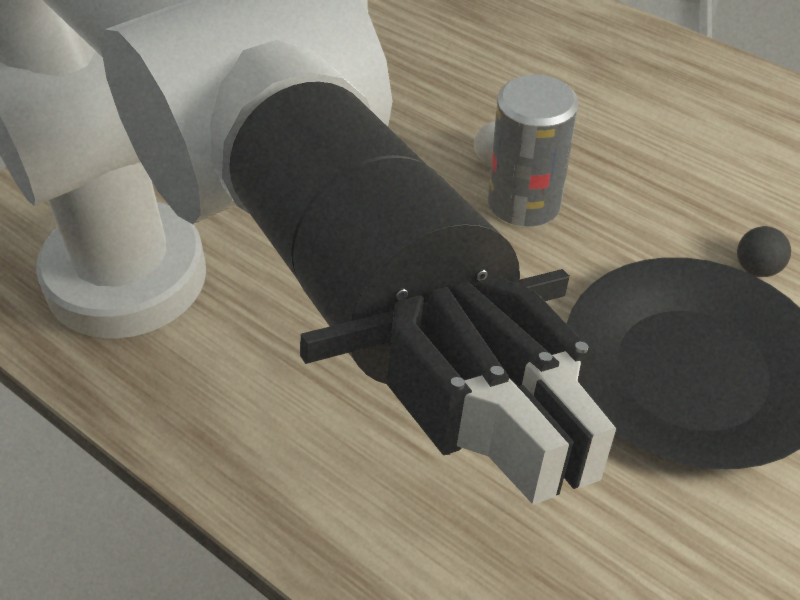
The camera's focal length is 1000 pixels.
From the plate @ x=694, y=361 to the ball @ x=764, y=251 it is twelve centimetres.
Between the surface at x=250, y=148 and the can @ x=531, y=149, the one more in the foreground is the surface at x=250, y=148.
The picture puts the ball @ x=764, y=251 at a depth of eighty-two centimetres.
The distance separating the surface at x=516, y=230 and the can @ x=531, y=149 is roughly nine centimetres.
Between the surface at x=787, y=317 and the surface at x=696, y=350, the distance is eight centimetres.
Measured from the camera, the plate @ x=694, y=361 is seventy-nine centimetres away.
